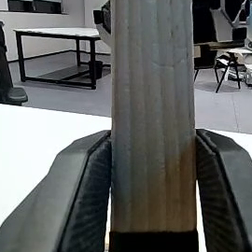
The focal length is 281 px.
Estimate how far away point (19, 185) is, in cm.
41.9
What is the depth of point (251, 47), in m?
0.283
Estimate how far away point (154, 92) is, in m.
0.091
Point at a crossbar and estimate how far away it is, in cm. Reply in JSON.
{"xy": [154, 63], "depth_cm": 9.1}
